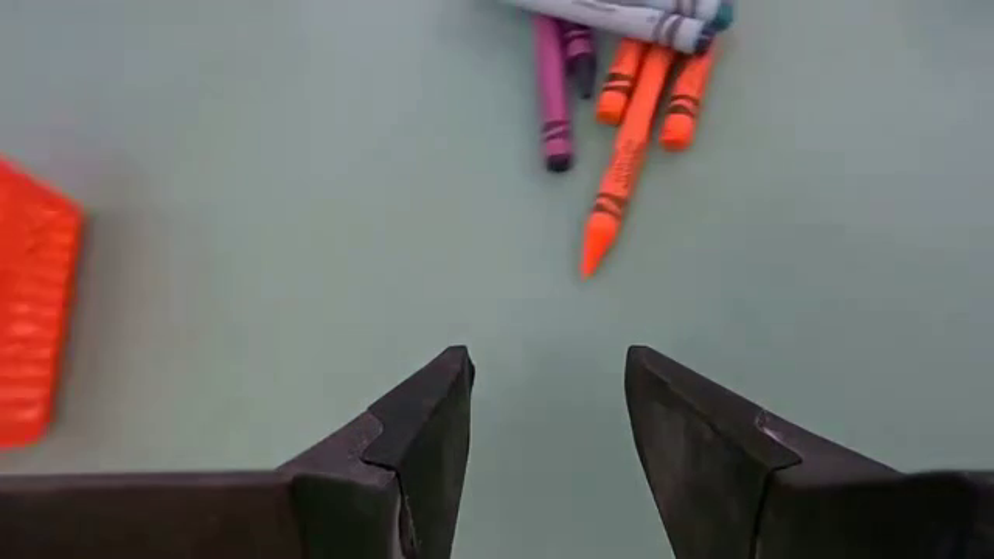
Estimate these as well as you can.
Q: What's the straight-line gap from fingertip to the orange crayon seen at column 623, row 173? Report lengths in cm. A rough figure will do.
A: Roughly 7 centimeters.
